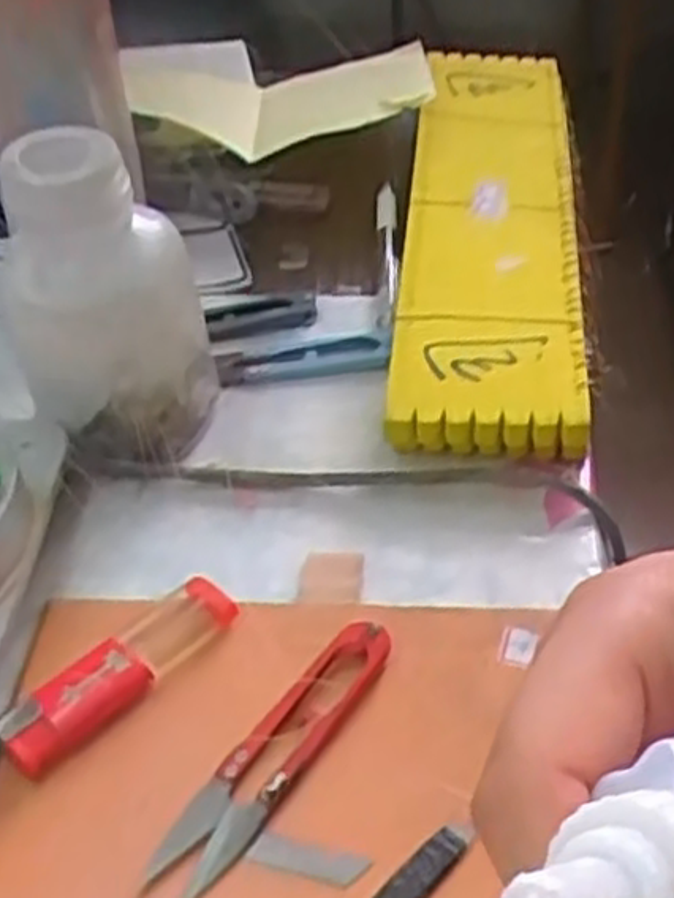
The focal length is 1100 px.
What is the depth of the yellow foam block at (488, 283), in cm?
56.0
